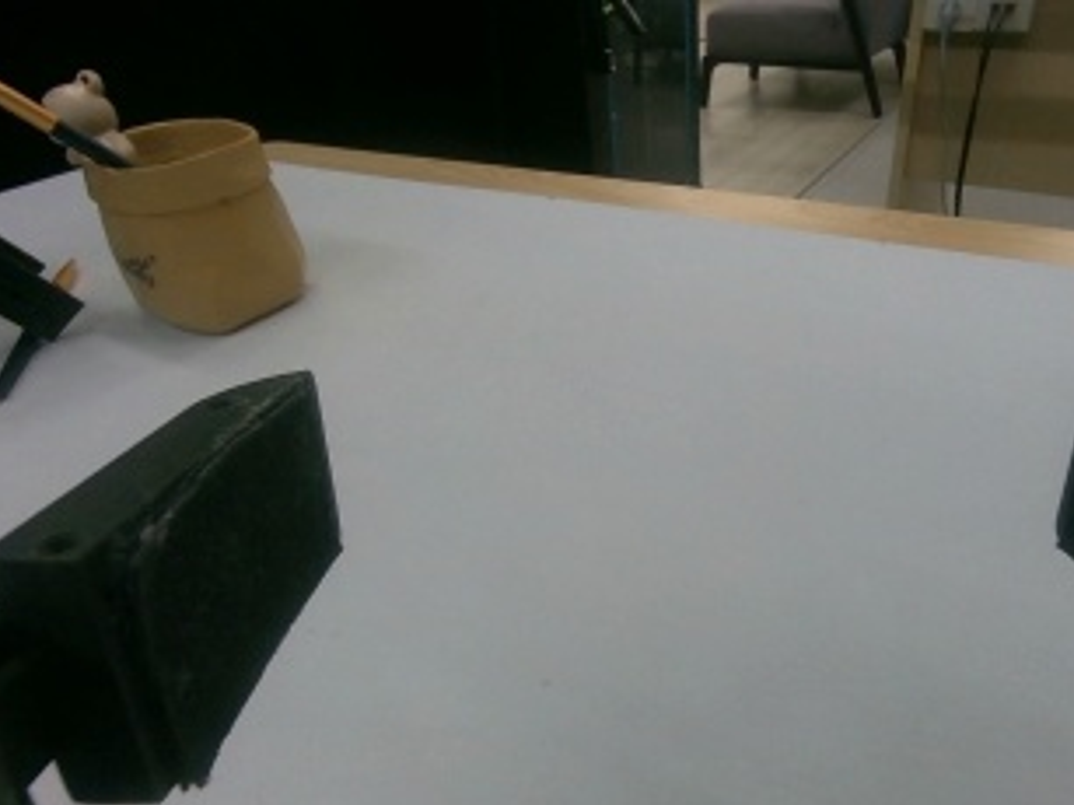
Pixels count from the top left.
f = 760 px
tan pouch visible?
yes
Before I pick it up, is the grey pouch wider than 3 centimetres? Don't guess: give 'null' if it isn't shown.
null
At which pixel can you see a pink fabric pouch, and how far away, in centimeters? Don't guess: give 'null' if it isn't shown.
null
